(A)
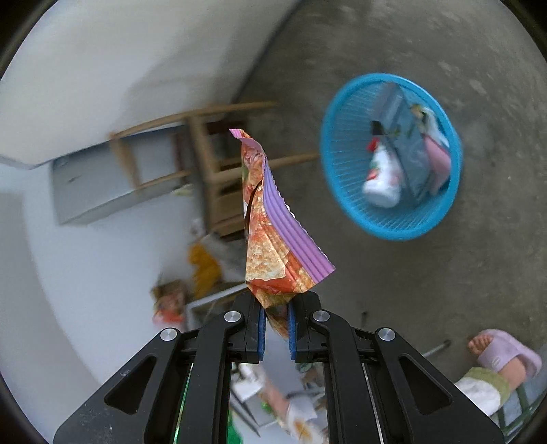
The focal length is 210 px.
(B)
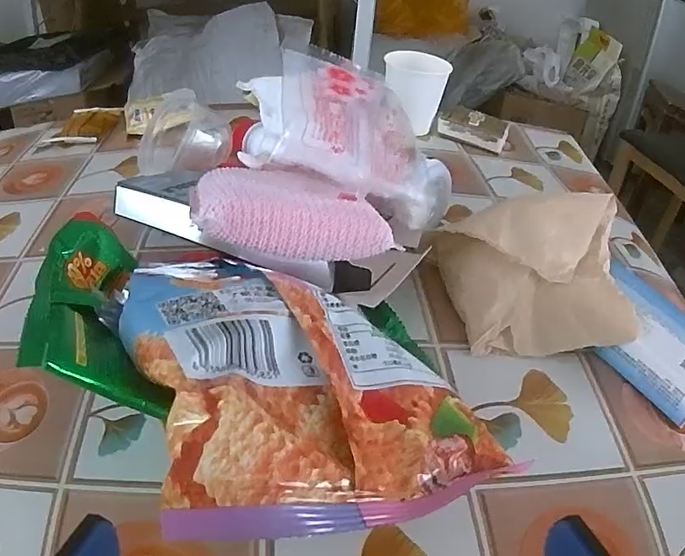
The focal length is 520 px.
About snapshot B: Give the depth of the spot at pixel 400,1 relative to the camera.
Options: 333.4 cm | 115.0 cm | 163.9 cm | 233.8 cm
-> 163.9 cm
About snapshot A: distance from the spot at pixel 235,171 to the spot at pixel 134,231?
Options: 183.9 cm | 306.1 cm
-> 183.9 cm
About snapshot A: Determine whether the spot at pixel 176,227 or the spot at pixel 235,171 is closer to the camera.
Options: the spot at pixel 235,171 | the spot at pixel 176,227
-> the spot at pixel 235,171
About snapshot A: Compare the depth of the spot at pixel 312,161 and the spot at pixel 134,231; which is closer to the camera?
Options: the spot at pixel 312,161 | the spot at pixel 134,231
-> the spot at pixel 312,161
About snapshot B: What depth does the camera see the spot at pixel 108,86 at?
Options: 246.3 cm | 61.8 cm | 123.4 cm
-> 123.4 cm
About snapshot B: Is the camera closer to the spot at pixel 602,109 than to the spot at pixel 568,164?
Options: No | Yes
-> No
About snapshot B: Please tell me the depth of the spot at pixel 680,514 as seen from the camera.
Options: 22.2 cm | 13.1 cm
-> 22.2 cm
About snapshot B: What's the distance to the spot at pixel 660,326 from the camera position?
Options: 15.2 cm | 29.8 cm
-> 29.8 cm
